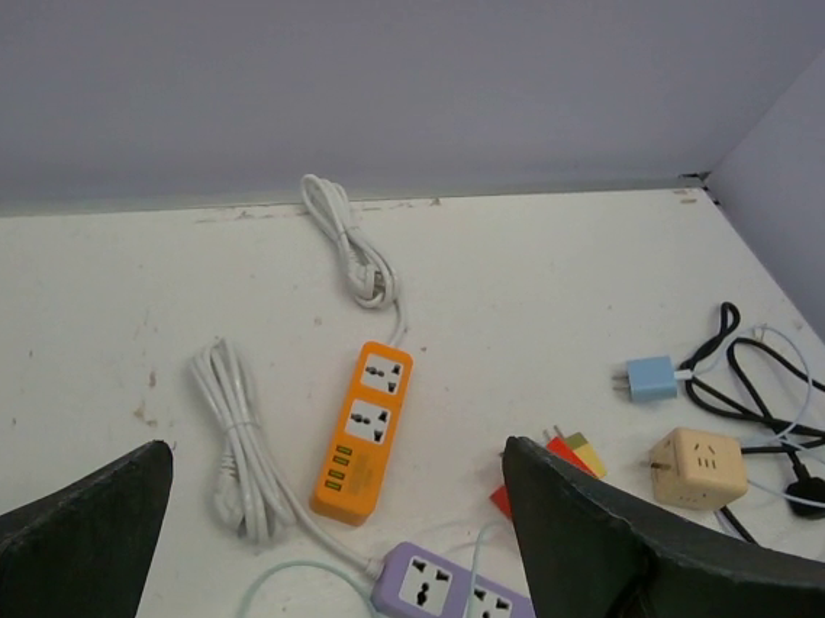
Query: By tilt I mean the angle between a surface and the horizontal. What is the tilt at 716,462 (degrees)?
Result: Approximately 7 degrees
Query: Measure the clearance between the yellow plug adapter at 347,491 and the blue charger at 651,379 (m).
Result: Approximately 0.23 m
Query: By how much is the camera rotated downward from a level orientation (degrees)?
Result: Approximately 50 degrees
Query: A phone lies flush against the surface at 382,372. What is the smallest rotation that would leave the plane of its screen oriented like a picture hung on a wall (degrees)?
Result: Approximately 88 degrees
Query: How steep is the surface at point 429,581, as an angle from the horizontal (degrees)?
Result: Approximately 1 degree
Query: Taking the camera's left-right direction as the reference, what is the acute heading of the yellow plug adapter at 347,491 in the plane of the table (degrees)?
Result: Approximately 77 degrees
